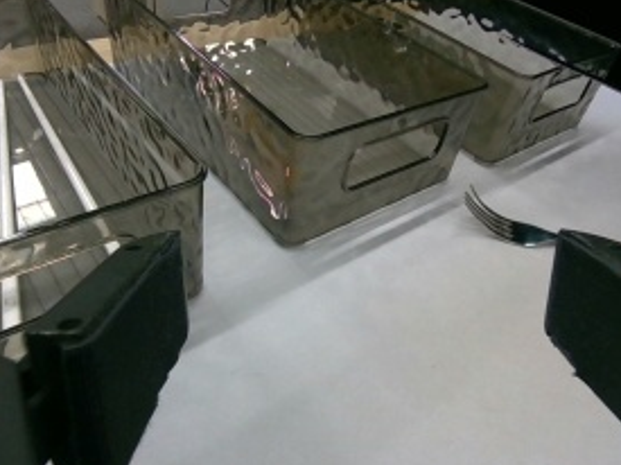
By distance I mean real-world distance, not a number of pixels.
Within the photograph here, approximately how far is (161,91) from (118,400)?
31.3 cm

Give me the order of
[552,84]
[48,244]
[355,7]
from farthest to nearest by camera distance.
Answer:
[355,7] > [552,84] > [48,244]

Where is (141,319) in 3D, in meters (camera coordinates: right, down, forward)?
(-0.026, 0.013, 0.076)

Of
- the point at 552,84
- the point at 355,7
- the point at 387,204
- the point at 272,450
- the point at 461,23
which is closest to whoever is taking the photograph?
the point at 272,450

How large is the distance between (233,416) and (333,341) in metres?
0.060

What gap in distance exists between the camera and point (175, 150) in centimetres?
22.0

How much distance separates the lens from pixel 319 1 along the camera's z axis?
0.407 m

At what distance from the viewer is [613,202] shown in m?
0.366

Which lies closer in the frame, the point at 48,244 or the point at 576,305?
the point at 576,305

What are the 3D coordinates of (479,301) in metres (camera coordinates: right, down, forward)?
(0.096, 0.039, 0.274)

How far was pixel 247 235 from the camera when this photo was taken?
0.288m

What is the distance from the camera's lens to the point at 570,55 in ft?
1.421

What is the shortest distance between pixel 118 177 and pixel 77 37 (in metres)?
0.082

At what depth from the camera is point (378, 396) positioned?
22.3 cm

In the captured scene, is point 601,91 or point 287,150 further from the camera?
point 601,91

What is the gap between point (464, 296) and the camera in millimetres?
275

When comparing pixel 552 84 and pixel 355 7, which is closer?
pixel 552 84

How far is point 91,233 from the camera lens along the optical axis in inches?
7.13

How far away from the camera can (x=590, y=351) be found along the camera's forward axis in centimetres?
8.2

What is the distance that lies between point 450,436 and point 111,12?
1.209ft

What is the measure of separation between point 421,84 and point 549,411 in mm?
230

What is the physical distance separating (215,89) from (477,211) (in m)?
0.188

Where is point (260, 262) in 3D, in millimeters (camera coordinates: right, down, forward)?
(-27, 17, 274)
